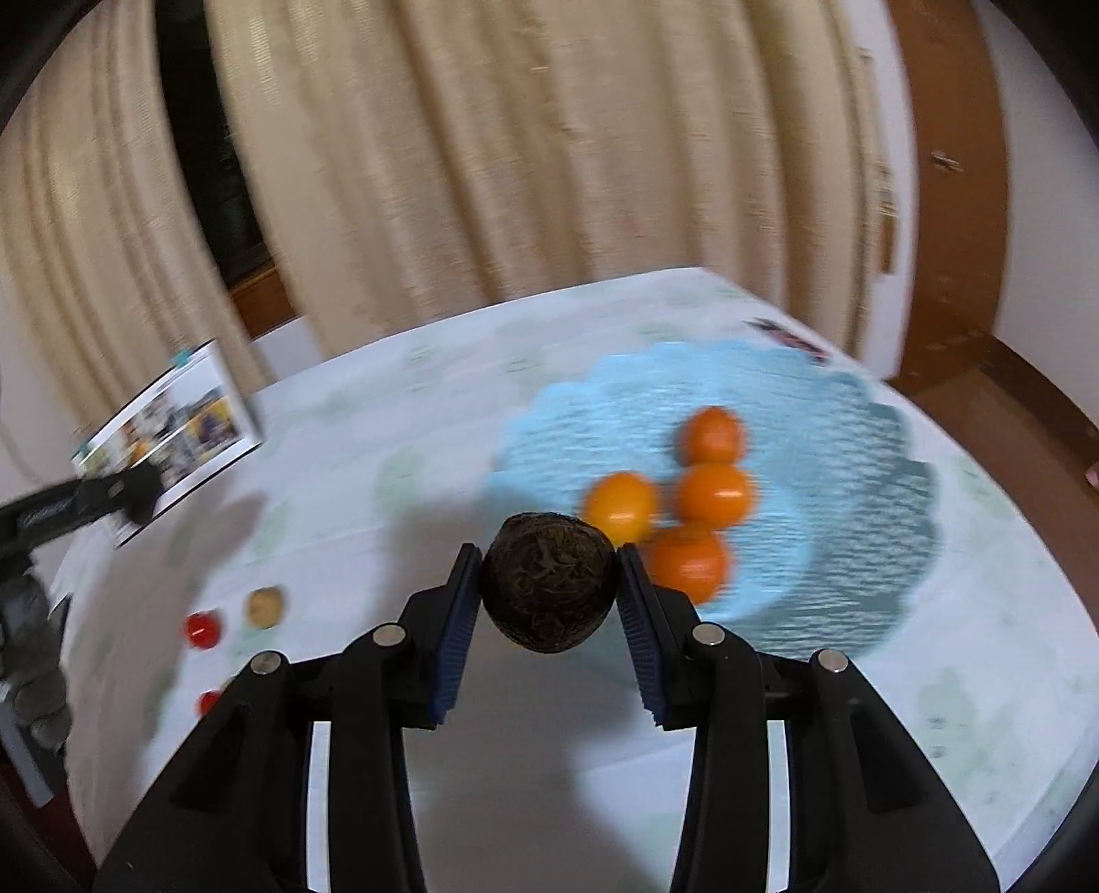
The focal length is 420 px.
Q1. How far away does the light blue lattice basket sit from the point where this was shot? In cm, please. Leave out the unit.
A1. 17.1

Q2. How much is the width of the brown kiwi-like fruit at pixel <551, 569>? In cm, please. Leave out the unit.
A2. 3.7

Q3. In this picture, how far from the camera is the brown kiwi-like fruit at pixel <551, 569>? In cm, please. Leave out the unit.
A3. 10.6

